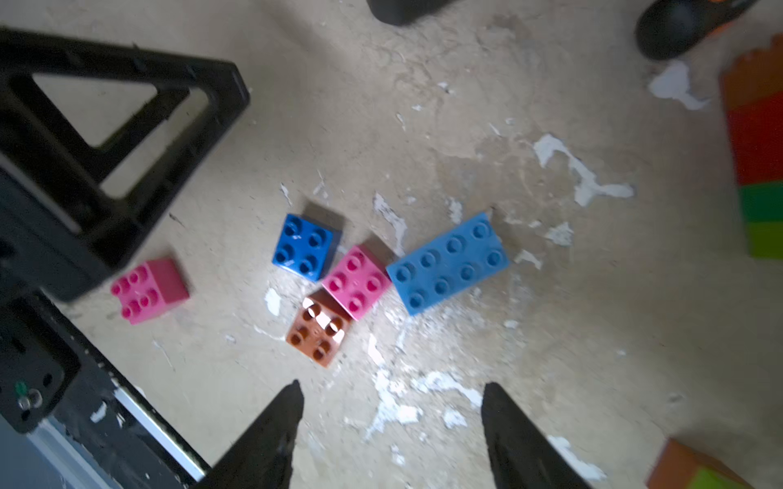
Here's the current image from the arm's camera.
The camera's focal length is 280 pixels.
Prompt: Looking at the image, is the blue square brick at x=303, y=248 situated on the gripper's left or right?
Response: Left.

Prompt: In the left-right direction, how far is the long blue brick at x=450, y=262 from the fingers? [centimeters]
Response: Right 3.3 cm.

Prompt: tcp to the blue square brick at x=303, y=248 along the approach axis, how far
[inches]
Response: Around 3.4 in.

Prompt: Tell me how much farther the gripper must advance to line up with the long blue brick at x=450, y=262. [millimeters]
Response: Around 74 mm.

